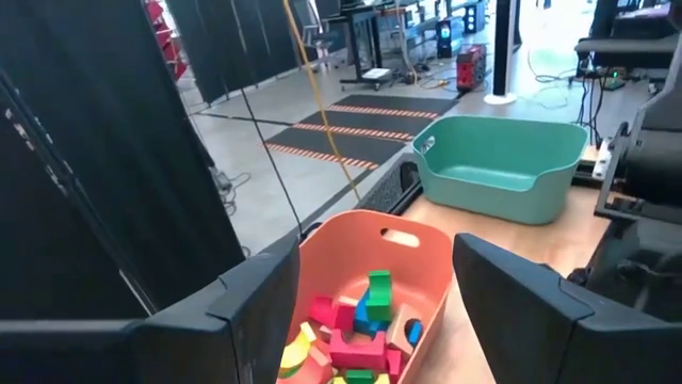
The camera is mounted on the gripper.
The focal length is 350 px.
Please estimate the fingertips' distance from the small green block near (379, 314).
34.4 centimeters.
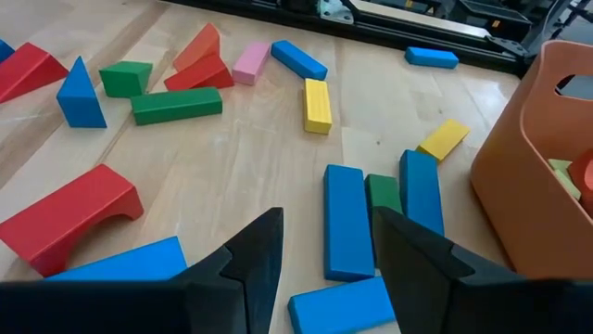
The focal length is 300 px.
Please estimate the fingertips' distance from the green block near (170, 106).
20.1 centimeters.
